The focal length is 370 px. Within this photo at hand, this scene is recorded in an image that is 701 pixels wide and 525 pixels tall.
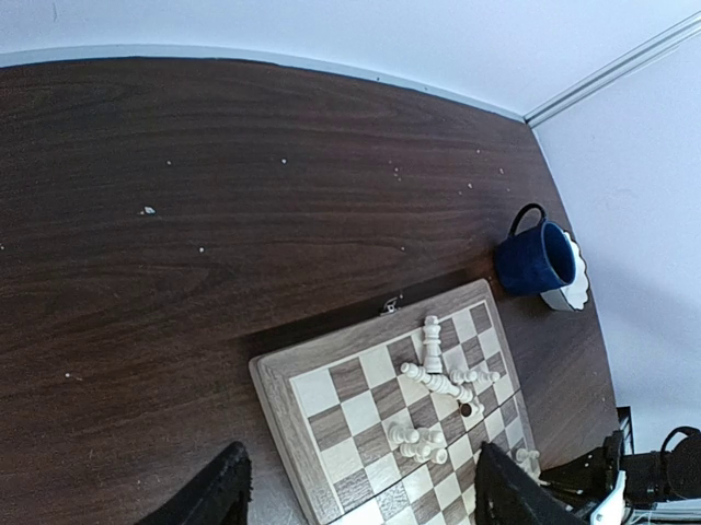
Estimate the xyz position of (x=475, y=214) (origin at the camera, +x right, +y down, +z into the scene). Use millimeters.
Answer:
(160, -82, 488)

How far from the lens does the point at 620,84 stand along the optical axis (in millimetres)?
576

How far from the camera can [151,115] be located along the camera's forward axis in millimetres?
278

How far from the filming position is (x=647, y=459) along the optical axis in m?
0.27

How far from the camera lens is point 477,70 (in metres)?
0.54

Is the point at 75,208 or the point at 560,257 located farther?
the point at 560,257

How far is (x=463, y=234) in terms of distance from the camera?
46.0 cm

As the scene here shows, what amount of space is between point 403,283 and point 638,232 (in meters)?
0.58

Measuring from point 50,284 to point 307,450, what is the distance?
9.00 inches

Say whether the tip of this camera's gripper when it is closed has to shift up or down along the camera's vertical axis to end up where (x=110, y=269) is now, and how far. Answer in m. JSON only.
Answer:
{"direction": "up", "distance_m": 0.056}

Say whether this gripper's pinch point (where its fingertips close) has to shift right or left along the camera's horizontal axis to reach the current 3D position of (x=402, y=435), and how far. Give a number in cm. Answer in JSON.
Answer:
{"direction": "right", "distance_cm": 3.6}

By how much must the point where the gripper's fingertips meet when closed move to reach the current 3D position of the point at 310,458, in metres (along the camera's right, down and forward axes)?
(-0.038, 0.087, 0.161)

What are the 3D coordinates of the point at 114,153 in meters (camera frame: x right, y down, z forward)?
(-0.206, -0.101, 0.252)

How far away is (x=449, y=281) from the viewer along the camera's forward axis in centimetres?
42.3

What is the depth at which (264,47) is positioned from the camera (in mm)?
375

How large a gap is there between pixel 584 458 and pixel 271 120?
1.668 ft

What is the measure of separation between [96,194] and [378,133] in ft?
1.04

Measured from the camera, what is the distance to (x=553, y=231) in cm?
44.8

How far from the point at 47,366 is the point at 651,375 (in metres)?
0.97

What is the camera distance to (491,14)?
40.4cm

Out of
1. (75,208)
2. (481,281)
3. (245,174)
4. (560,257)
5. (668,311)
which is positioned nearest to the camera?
(75,208)

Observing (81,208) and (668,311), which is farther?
(668,311)

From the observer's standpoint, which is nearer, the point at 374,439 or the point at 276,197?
the point at 374,439

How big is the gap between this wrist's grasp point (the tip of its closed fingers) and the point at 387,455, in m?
0.22

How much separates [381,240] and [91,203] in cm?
27.6

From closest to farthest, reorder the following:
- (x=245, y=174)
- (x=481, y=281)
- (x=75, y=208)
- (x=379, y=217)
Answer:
(x=75, y=208), (x=245, y=174), (x=379, y=217), (x=481, y=281)

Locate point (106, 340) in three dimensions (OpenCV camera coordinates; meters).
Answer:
(-0.182, 0.048, 0.220)
